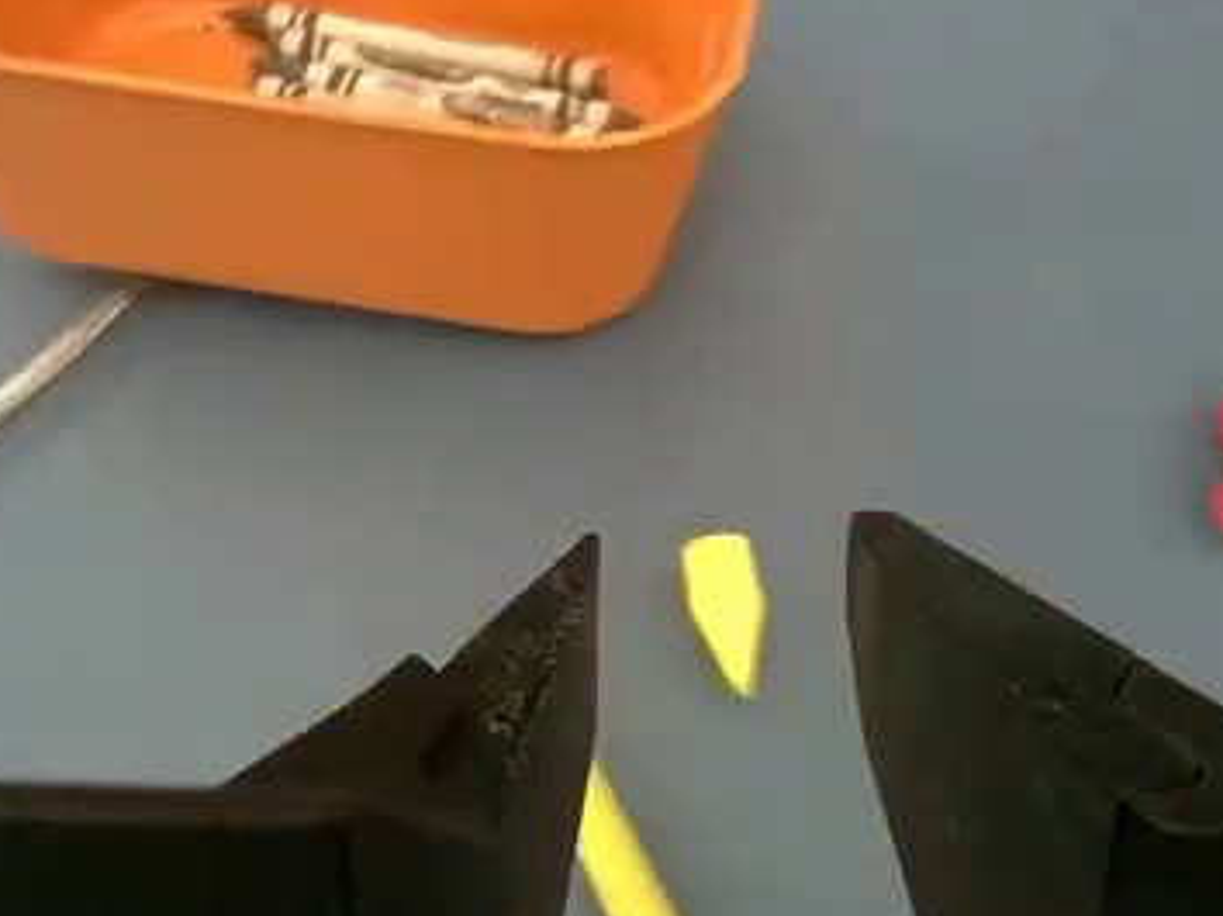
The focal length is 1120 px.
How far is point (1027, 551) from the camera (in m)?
0.191
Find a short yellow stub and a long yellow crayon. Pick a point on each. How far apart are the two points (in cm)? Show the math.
Short yellow stub: pixel (727, 613), depth: about 17.6 cm
Long yellow crayon: pixel (637, 896), depth: about 15.2 cm
Gap in the image plane: about 3.7 cm
Depth gap = 17.6 - 15.2 = 2.4 cm
Straight-line distance = sqrt(gap in the image plane^2 + depth gap^2) = sqrt(3.7^2 + 2.4^2) = 4.4 cm
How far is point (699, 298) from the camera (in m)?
0.225
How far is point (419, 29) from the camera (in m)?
0.260
